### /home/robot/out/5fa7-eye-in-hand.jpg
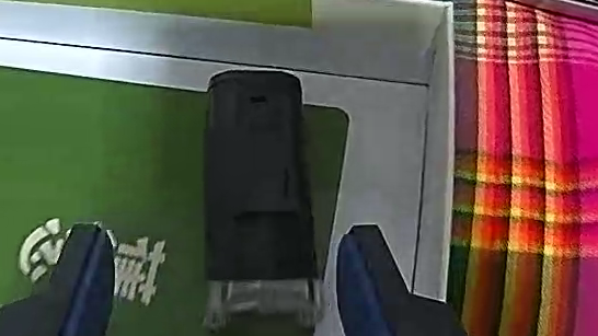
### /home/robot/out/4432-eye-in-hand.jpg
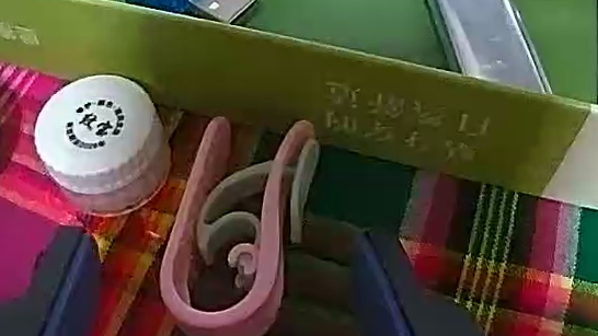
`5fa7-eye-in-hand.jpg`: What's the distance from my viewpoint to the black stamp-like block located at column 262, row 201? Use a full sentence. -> The black stamp-like block located at column 262, row 201 has a depth from the camera of 15.1 centimetres.
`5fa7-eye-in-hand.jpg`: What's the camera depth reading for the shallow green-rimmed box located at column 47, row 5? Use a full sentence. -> In camera coordinates, the shallow green-rimmed box located at column 47, row 5 has a depth of 20.3 centimetres.
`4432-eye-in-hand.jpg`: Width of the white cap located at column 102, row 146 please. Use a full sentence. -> Edge to edge, the white cap located at column 102, row 146 spans 2.6 centimetres.
